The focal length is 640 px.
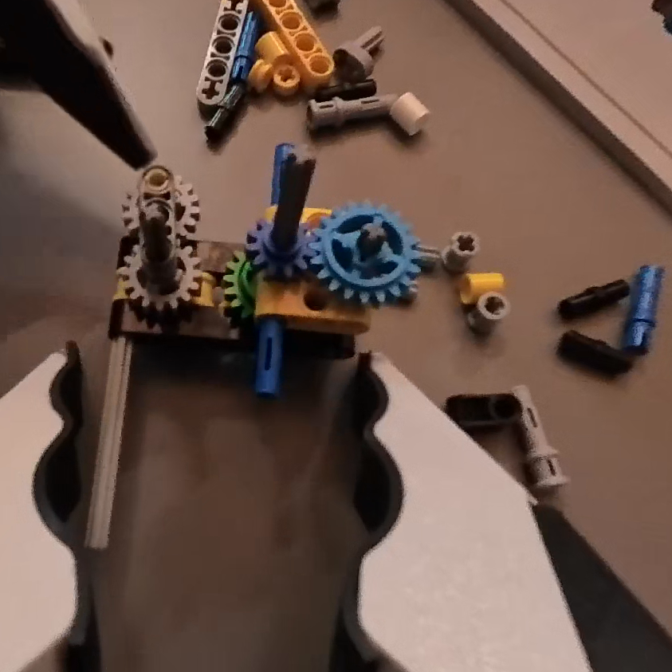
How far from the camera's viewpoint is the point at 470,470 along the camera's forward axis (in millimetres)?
99

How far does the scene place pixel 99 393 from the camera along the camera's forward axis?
0.476 ft

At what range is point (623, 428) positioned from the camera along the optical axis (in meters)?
0.165

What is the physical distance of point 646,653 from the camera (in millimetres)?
73

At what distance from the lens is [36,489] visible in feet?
0.272

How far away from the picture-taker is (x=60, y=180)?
0.541 feet

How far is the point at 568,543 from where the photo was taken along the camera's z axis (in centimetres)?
8.8
